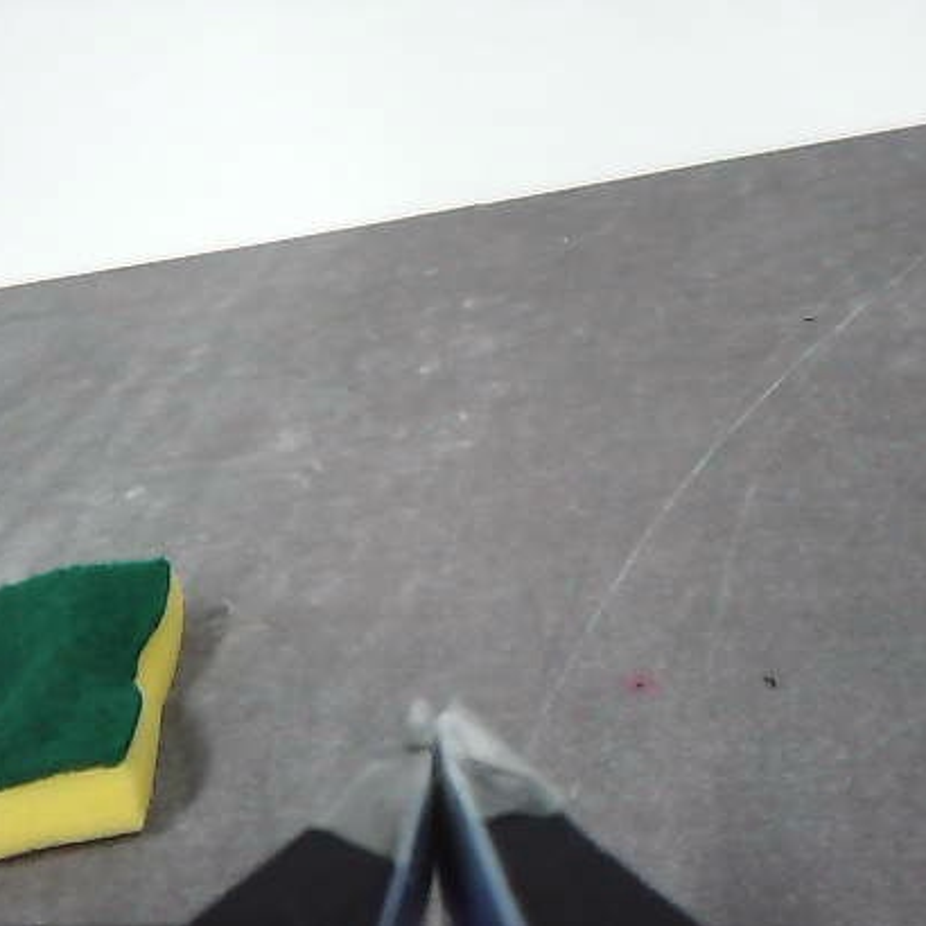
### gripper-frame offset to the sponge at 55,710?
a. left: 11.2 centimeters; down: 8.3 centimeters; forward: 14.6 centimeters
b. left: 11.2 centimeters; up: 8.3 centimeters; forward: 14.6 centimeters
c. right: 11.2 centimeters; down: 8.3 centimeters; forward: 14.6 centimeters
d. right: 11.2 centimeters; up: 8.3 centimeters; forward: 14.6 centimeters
a

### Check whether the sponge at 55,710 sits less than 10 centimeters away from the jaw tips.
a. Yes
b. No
b

